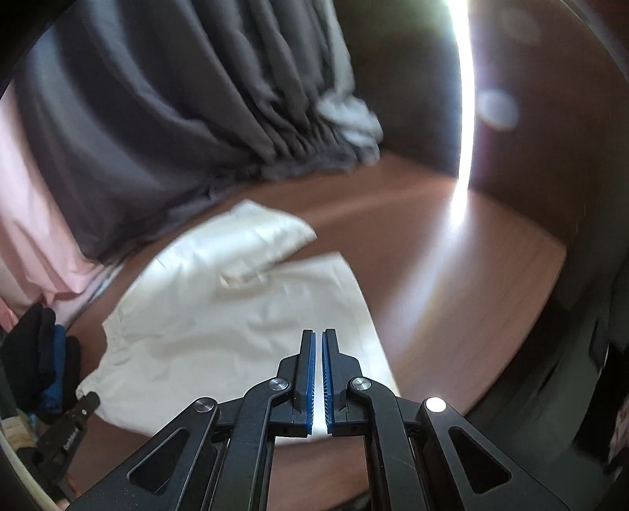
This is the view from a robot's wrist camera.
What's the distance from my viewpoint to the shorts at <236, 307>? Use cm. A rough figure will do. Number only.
27
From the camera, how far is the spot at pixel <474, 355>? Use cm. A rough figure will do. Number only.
19
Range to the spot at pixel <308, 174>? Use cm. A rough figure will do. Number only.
49
